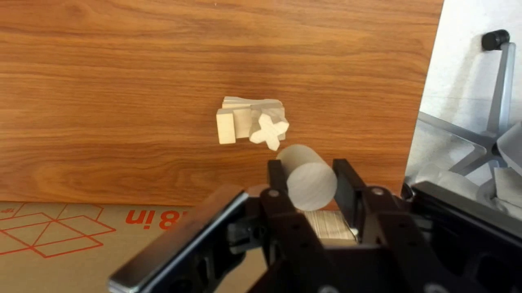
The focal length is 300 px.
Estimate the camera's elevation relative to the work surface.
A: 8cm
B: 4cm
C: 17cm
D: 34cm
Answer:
D
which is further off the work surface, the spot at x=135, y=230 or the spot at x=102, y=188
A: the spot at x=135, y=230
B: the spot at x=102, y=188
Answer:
A
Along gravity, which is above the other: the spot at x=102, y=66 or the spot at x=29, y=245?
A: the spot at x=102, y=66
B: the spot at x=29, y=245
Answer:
B
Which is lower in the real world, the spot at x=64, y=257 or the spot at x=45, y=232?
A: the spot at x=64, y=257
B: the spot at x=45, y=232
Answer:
B
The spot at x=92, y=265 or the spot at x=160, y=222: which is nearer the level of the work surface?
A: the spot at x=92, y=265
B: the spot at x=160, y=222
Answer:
B
